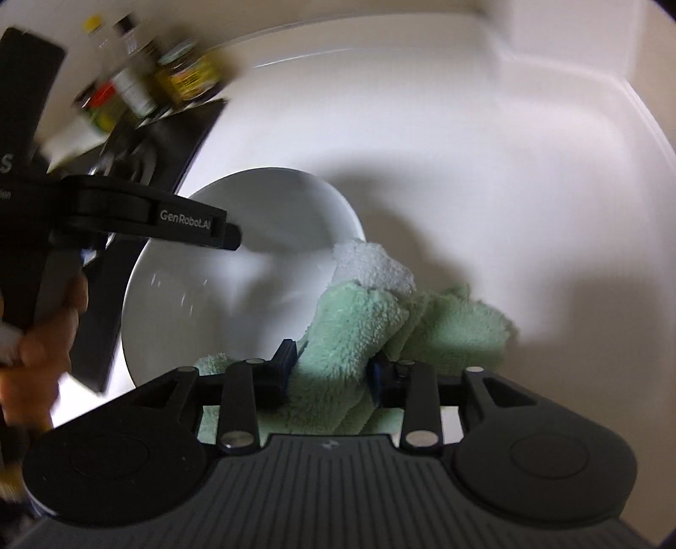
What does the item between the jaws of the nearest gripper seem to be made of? Soft, fluffy fabric
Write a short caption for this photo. A black gripper holds a fluffy green cloth against a white dish on a kitchen counter.
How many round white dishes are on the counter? There is one round white dish on the counter.
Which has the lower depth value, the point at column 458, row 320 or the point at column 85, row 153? For the point at column 458, row 320 versus the point at column 85, row 153, closer to the camera is the point at column 458, row 320.
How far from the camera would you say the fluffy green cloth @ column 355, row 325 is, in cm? The photo places the fluffy green cloth @ column 355, row 325 at a depth of 11.2 cm.
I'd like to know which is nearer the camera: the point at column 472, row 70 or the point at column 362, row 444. In the comparison between the point at column 472, row 70 and the point at column 362, row 444, the closer to the camera is the point at column 362, row 444.
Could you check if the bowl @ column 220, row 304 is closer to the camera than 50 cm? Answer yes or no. yes
